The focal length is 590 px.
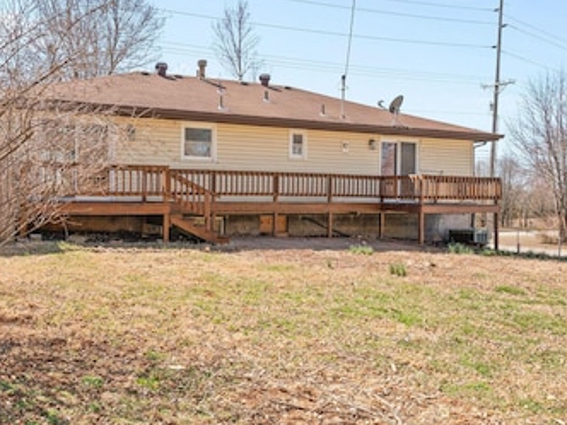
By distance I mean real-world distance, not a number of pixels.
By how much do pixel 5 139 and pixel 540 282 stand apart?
836 centimetres

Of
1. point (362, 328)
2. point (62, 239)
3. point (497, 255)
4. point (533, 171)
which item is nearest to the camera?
point (362, 328)

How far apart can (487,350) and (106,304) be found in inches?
138

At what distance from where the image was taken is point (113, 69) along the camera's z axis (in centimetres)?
2196

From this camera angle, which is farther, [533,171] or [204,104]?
[533,171]

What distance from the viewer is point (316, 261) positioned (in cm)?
1026

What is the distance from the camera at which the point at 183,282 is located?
7212mm

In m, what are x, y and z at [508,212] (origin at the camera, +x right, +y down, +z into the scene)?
(15.93, -0.02, 43.80)

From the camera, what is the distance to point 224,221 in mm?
15121

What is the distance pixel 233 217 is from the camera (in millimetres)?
15335

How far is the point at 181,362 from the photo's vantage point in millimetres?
4155

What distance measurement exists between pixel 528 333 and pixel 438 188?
11.6 meters

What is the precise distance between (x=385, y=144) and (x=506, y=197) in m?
26.4

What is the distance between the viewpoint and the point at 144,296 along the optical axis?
6.24 meters

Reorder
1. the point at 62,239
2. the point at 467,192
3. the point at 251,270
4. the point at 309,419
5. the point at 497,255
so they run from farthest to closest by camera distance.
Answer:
the point at 467,192
the point at 497,255
the point at 62,239
the point at 251,270
the point at 309,419

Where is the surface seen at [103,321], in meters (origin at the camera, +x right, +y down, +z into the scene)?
(-1.59, 0.96, 5.07)

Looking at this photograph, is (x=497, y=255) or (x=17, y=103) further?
(x=497, y=255)

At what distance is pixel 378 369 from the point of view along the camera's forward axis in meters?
4.39

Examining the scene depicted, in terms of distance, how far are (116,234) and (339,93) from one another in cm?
1062

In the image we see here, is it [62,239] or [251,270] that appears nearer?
[251,270]

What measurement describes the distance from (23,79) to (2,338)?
78.3 inches

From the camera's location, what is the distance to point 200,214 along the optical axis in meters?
13.2

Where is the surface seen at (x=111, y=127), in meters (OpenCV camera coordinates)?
(-1.79, -0.89, 5.97)
